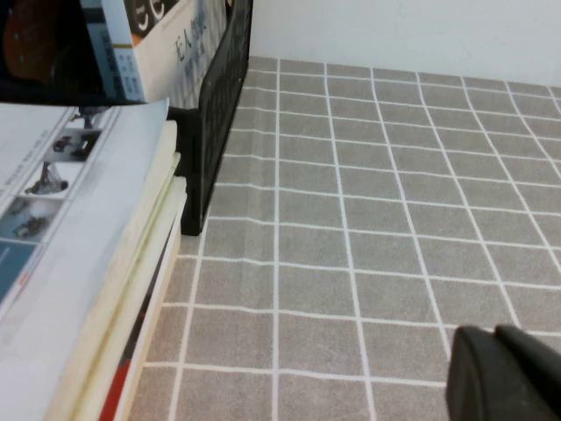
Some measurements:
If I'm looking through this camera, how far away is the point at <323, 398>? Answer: ~274 mm
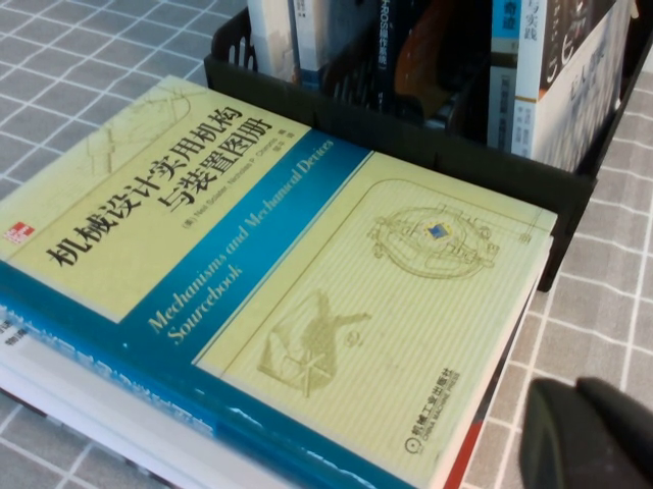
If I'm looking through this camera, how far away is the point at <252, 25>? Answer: ~422 mm
